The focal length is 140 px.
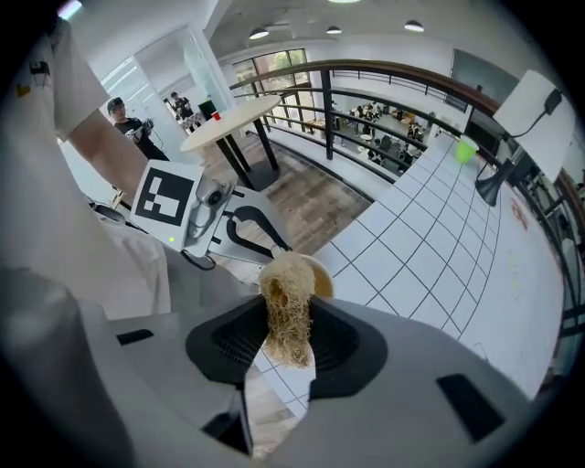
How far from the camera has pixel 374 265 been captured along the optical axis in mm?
206

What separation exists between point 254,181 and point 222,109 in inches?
68.23

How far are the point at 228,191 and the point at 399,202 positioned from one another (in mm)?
314

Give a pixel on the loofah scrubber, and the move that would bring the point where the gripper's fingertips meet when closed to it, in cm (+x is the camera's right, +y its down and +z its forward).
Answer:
[285,307], offset (0.1, 0.7, -1.0)

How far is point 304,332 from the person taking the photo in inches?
3.68

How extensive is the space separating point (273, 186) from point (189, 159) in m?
1.849

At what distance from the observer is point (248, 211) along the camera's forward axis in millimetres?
182

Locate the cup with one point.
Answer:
(323,281)

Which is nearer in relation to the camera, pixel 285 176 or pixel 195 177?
pixel 195 177

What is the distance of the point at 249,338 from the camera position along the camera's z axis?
0.078 metres

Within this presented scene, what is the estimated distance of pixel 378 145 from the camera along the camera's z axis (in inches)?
88.06

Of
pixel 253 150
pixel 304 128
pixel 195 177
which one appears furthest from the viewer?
pixel 304 128

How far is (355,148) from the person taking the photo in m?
2.155

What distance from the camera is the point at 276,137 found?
1602mm

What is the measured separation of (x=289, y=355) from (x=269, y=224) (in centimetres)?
14.8

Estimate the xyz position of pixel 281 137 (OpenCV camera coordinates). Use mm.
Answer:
(-141, -1175, 1566)

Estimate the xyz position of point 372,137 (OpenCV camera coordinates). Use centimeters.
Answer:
(167.7, -193.8, 234.3)

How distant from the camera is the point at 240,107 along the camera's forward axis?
3.026ft

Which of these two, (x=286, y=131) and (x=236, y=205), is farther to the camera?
(x=286, y=131)
